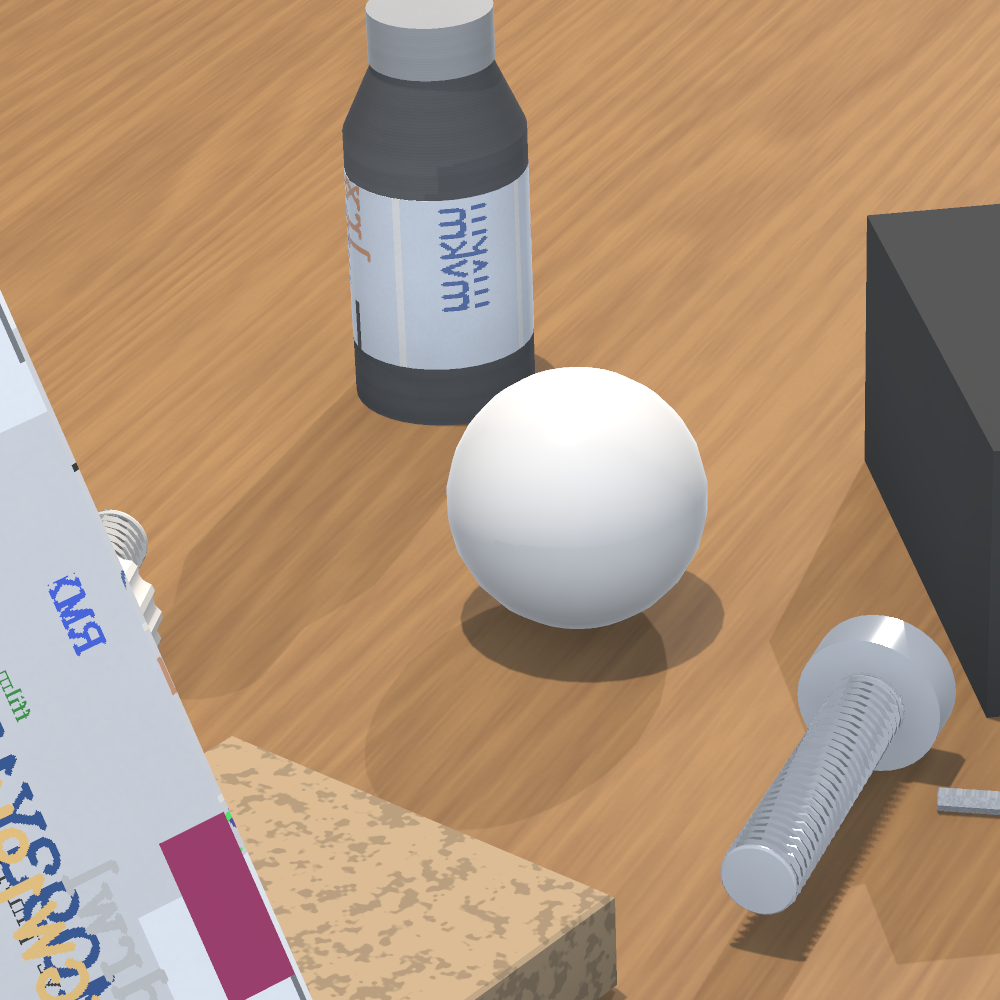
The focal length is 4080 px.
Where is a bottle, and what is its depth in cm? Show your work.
Position in the image: (437, 215)
Edge pixels: (346, 215), (529, 207)
Size in the image = √((529 − 346)² + (215 − 207)²) = 183 px
True size ≈ 4.3 cm
Depth = focal length × true size / size in the image = 4080 × 4.3 / 183 = 95.9 cm
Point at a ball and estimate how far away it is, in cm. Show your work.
Position in the image: (577, 497)
Edge pixels: (539, 372), (614, 622)
Size in the image = √((614 − 539)² + (622 − 372)²) = 261 px
True size ≈ 5.6 cm
Depth = focal length × true size / size in the image = 4080 × 5.6 / 261 = 87.5 cm
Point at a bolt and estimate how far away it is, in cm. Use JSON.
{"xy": [852, 733], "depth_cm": 81.0}
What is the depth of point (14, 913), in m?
0.464
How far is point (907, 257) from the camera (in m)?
0.908
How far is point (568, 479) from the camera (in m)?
0.859
